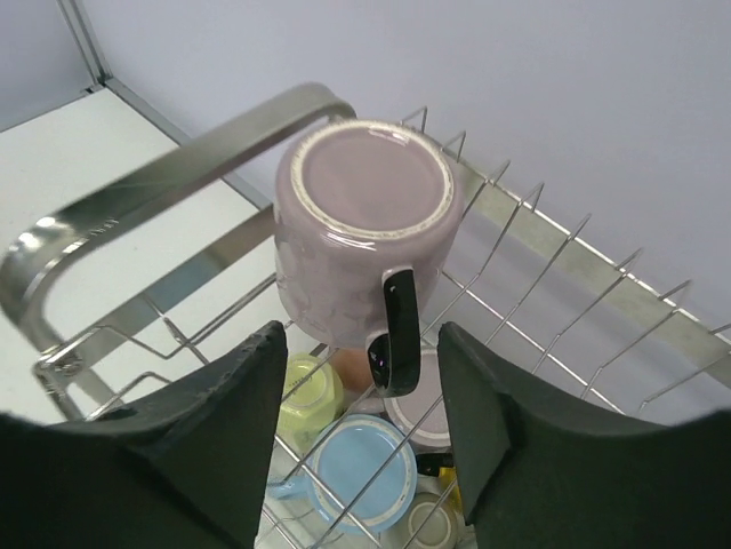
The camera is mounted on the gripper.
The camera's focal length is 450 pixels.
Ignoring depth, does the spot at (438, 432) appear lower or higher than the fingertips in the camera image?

lower

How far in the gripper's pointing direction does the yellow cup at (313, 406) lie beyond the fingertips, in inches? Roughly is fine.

3

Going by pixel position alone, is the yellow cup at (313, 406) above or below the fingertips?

below

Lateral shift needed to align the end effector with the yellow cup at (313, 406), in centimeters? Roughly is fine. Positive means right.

-5

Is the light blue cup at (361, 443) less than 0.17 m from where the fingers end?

no

